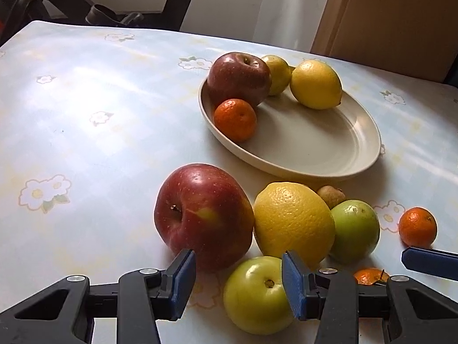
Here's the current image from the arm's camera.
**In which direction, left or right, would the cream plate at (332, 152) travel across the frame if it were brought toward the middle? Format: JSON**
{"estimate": "left"}

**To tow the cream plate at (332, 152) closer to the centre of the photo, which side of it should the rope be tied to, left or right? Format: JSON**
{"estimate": "left"}

